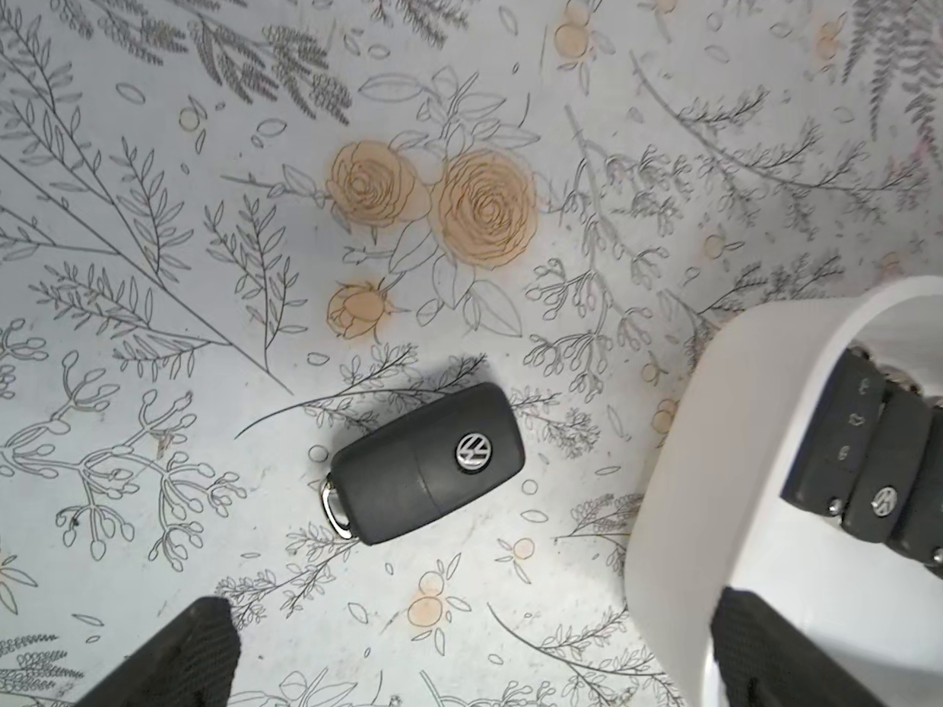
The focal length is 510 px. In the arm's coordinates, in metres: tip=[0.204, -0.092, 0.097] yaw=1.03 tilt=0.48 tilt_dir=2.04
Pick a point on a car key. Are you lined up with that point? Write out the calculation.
Car key: pixel (444, 452)
Going straight down, the gripper lands at: (405, 474)
Error right in the image ≈ 0.013 m
Error up in the image ≈ 0.006 m
Image right, in the arm's axes = (cos(yaw), sin(yaw)) = (cos(1.03), sin(1.03)) = (0.515, 0.857)
Image up, in the arm's axes = (-sin(yaw), cos(yaw)) = (-0.857, 0.515)
Move = error right × image right + error up × image up = 0.013 × (0.515, 0.857) + 0.006 × (-0.857, 0.515) = (0.002, 0.014) m
New position = tip + move = (0.204, -0.092) + (0.002, 0.014) = (0.206, -0.078) m
Distance to move = √(0.002² + 0.014²) = 0.014 m
Lined up (within 0.02 m)? 0.014 < 0.02, so yes
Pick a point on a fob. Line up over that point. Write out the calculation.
Fob: pixel (900, 437)
Going straight down, the gripper lands at: (405, 474)
Error right in the image ≈ 0.210 m
Error up in the image ≈ -0.004 m
Image right, in the arm's axes = (cos(yaw), sin(yaw)) = (cos(1.03), sin(1.03)) = (0.515, 0.857)
Image up, in the arm's axes = (-sin(yaw), cos(yaw)) = (-0.857, 0.515)
Move = error right × image right + error up × image up = 0.210 × (0.515, 0.857) + (-0.004) × (-0.857, 0.515) = (0.112, 0.178) m
New position = tip + move = (0.204, -0.092) + (0.112, 0.178) = (0.316, 0.086) m
Distance to move = √(0.112² + 0.178²) = 0.210 m
Lined up already (within 0.02 m)? 0.210 ≥ 0.02, so no
